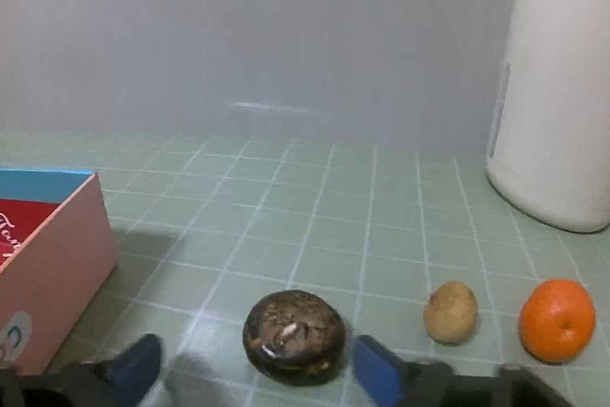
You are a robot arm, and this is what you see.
The dark brown round fruit located at (x=293, y=336) — how wide is it in reality? No need to be exact. Reply in plain English.
The breadth of the dark brown round fruit located at (x=293, y=336) is about 4 cm.
